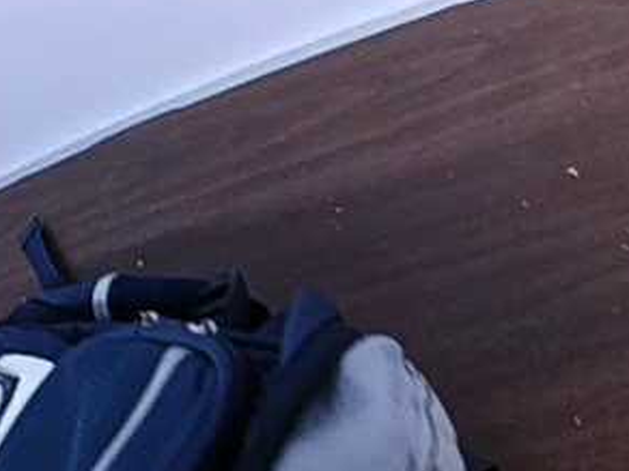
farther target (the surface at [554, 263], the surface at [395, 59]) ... The surface at [395, 59]
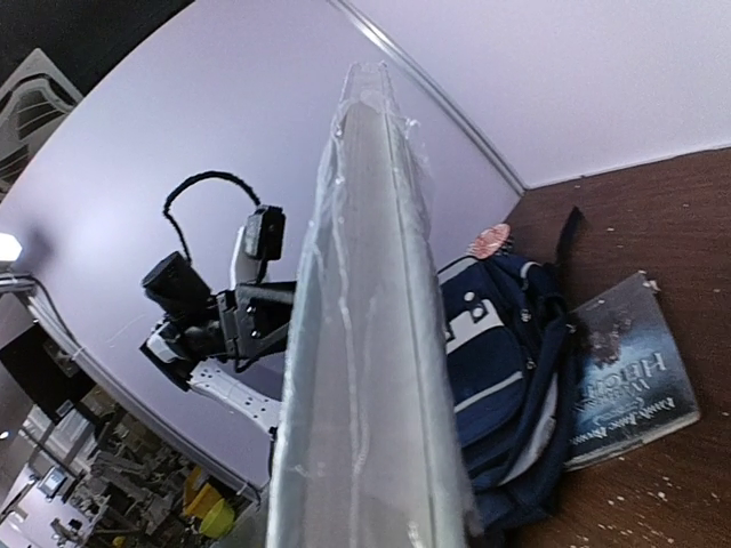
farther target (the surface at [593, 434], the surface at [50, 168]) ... The surface at [50, 168]
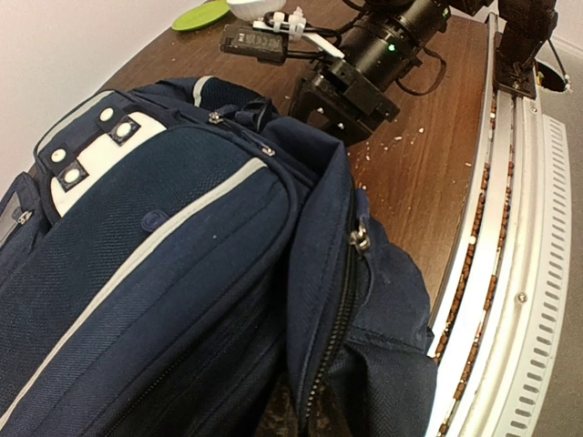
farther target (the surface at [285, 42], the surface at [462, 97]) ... The surface at [462, 97]
